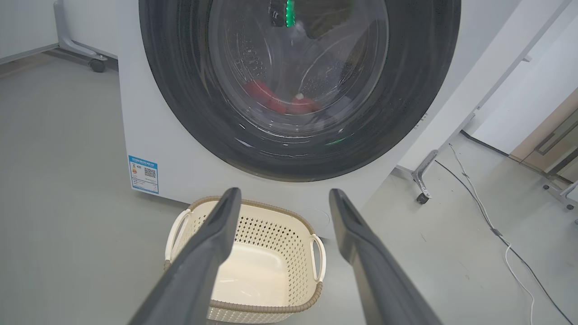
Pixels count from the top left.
Question: distance from camera to the surface at (431, 36)?
Answer: about 31 centimetres

Question: Please tell me the depth of the surface at (55, 101) as seen from the camera.
Answer: about 68 centimetres

Question: Depth comparison between the surface at (469, 157) and the surface at (369, 155): which is farther?
Answer: the surface at (469, 157)

Question: How far into the scene is the surface at (413, 188), counting from the camera?
Answer: about 118 centimetres

Question: Give me the depth of the surface at (50, 74).
Answer: about 77 centimetres

